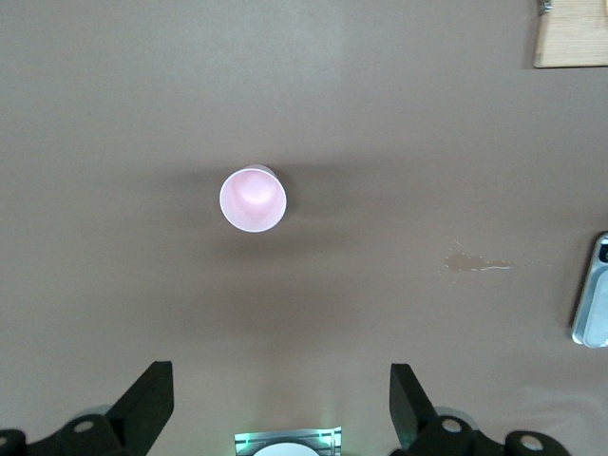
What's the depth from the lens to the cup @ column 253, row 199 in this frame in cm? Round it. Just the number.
50

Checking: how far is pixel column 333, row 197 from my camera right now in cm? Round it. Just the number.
52

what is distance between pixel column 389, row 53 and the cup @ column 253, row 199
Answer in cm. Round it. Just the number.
25

